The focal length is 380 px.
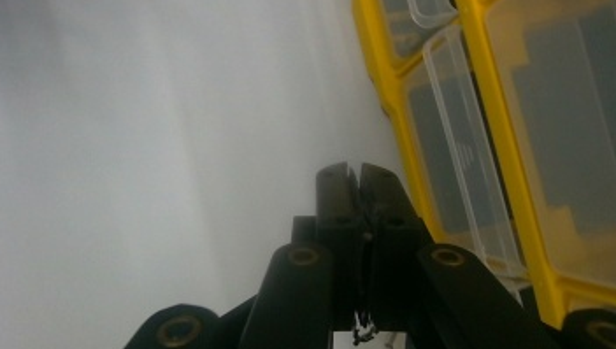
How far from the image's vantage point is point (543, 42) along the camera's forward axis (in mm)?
139

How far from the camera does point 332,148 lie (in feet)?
0.88

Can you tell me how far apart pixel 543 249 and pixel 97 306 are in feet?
0.83

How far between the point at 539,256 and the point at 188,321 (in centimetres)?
15.1

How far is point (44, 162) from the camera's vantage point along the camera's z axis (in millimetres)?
242

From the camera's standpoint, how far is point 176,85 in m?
0.26

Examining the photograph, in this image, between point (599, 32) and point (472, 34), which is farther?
point (472, 34)

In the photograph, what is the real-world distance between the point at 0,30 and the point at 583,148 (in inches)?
12.73

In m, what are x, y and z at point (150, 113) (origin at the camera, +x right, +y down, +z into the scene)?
(-0.104, -0.040, 0.253)

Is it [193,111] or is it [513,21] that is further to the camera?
[193,111]

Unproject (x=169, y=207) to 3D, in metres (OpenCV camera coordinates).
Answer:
(-0.091, 0.022, 0.251)

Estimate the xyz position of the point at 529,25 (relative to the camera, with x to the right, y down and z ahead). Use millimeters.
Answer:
(83, -56, 141)

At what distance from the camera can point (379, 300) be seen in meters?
0.08

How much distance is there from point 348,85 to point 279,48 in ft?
0.18

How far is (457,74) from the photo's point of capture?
0.17 meters

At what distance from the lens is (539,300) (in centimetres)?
16.2

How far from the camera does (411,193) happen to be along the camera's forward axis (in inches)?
10.30

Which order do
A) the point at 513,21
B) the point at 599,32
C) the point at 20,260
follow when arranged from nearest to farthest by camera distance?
the point at 599,32
the point at 513,21
the point at 20,260

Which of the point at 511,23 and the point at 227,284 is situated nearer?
the point at 511,23

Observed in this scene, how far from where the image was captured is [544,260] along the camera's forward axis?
0.16m

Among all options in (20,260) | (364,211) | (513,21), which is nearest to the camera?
(364,211)

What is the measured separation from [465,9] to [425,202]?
12.4 cm
